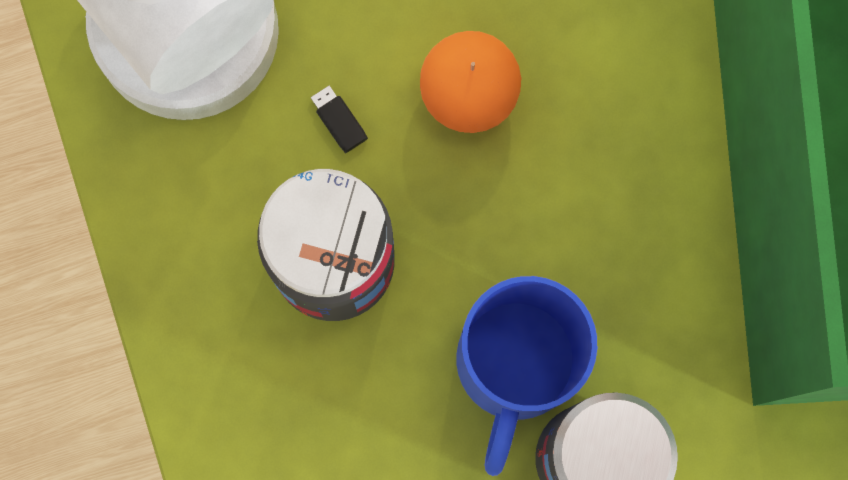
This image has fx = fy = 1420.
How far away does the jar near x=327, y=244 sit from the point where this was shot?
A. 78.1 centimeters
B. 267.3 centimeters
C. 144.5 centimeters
A.
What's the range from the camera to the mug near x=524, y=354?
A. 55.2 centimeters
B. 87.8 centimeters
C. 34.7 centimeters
B.
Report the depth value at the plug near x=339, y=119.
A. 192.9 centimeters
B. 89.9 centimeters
B.
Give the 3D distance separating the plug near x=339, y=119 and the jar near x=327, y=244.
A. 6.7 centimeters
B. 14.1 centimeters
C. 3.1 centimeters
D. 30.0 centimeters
B.
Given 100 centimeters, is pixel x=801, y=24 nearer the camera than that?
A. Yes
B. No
A.
